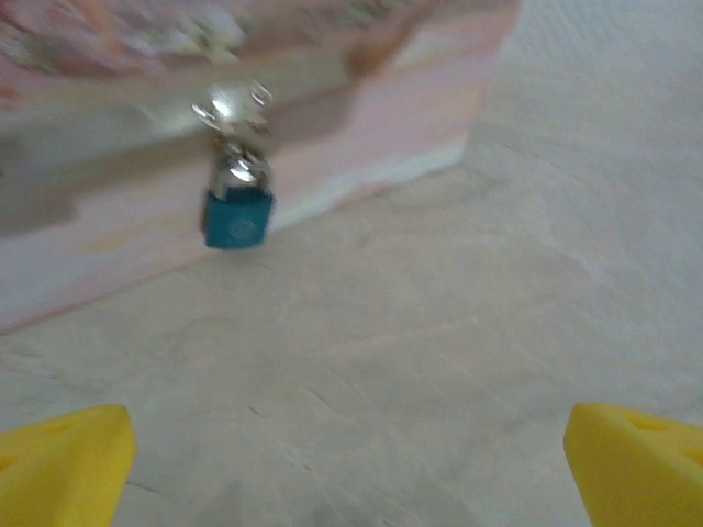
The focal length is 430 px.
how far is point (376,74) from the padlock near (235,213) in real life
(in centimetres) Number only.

7

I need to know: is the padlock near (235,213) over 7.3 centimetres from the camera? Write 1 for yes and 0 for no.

1

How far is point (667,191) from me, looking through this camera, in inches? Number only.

9

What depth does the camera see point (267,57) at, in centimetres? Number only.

13

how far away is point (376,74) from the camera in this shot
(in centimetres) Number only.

15

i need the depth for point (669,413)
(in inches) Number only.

6

